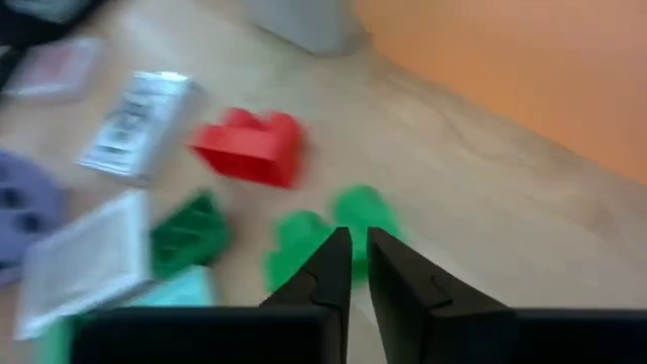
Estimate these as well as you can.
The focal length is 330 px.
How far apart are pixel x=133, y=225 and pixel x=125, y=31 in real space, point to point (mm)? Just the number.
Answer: 267
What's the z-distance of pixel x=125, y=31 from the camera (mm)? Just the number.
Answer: 357
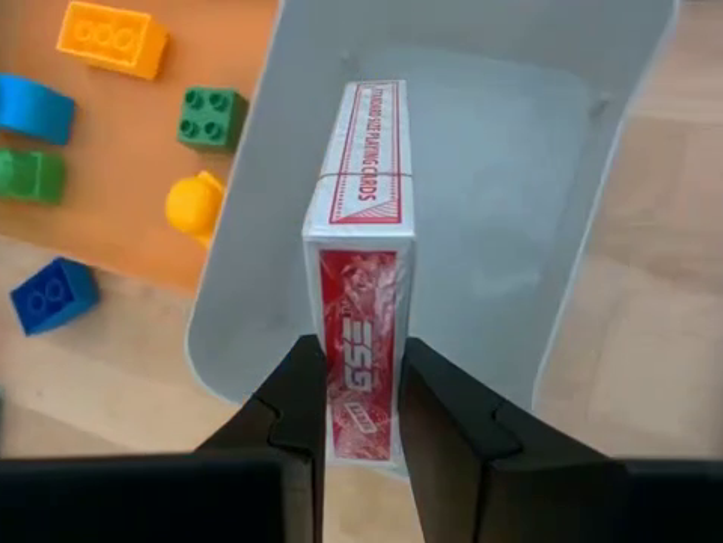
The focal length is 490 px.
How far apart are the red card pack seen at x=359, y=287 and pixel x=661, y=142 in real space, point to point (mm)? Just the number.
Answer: 211
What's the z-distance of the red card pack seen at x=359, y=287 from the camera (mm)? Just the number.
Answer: 84
